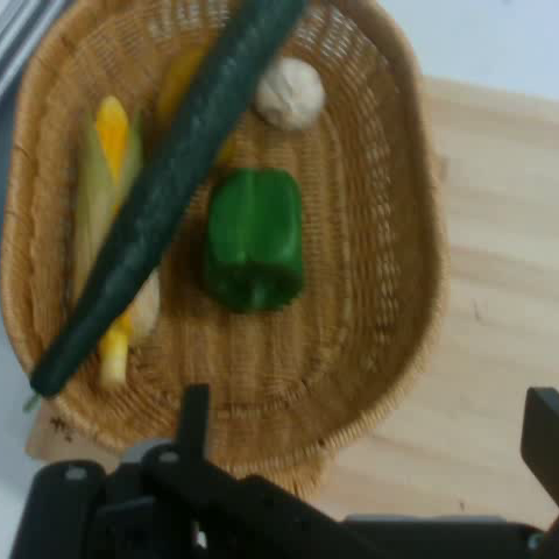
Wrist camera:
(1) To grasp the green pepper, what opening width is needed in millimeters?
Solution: 58
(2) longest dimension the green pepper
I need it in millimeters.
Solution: 92
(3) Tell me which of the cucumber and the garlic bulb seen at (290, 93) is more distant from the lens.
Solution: garlic bulb
